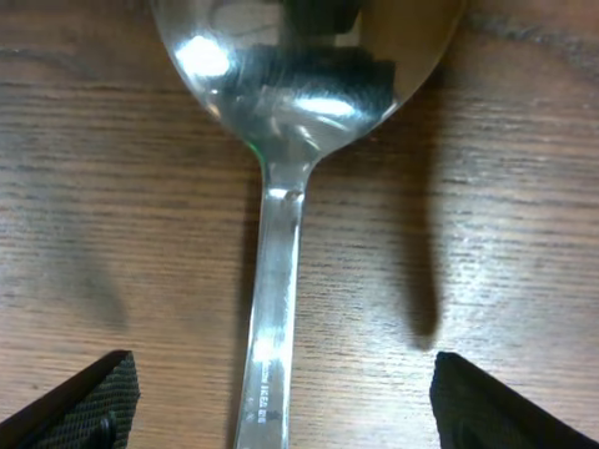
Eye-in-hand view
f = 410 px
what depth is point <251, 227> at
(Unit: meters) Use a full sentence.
From the viewpoint of this photo, point <251, 227> is 0.086 meters away.
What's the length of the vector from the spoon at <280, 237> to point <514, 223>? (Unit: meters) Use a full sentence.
The real-world distance between the spoon at <280, 237> and point <514, 223> is approximately 0.048 meters.
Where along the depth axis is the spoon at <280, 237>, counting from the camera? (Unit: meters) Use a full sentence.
In camera coordinates, the spoon at <280, 237> has a depth of 0.083 meters.
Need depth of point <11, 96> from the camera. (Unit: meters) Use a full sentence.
From the lens, point <11, 96> is about 0.072 meters away.
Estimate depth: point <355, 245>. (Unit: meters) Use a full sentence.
From the viewpoint of this photo, point <355, 245> is 0.089 meters away.
